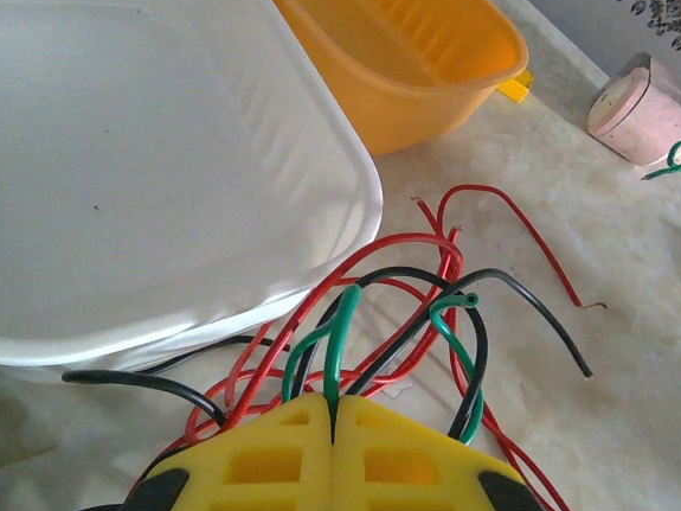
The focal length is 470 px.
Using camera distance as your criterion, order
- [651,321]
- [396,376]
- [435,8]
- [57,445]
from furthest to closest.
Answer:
[435,8]
[651,321]
[396,376]
[57,445]

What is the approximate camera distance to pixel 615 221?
354 mm

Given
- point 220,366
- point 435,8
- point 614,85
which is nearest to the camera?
point 220,366

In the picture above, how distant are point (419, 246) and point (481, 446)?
109 mm

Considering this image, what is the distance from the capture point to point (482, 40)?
12.78 inches

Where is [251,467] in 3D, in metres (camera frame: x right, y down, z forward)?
(-0.014, 0.033, 0.072)

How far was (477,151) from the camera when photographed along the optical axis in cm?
33.8

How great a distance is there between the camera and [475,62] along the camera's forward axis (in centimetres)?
33.3

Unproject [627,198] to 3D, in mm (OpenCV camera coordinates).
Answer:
(231, -46, 377)

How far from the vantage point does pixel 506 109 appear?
383 mm

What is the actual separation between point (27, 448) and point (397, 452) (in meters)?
0.146

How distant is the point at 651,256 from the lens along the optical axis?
34.7 cm

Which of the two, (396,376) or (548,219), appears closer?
(396,376)

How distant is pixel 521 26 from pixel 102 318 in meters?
0.487

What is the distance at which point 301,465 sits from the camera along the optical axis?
2.61 inches

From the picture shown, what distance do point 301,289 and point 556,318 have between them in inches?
7.42

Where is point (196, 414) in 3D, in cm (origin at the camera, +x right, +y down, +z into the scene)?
(-5.5, 6.1, 17.7)

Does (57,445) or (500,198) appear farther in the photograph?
(500,198)

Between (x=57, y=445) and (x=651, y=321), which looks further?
(x=651, y=321)

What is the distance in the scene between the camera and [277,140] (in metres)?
0.236

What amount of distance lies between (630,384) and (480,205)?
5.35 inches

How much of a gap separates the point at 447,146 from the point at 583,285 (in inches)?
5.04

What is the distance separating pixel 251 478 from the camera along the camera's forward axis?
73mm
